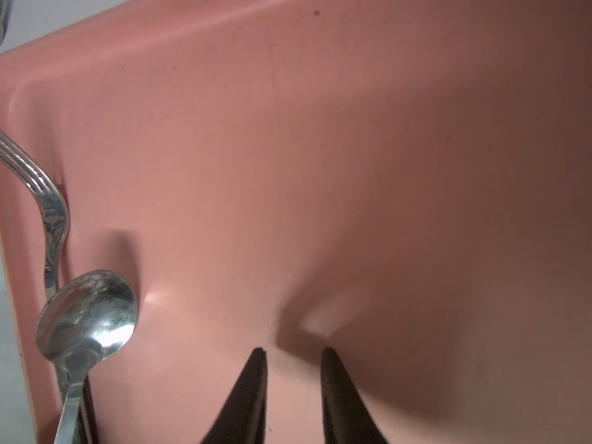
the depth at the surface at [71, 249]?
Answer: 14.1 cm
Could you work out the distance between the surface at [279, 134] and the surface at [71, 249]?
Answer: 13.9 cm
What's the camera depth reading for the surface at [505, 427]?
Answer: 8.2 cm
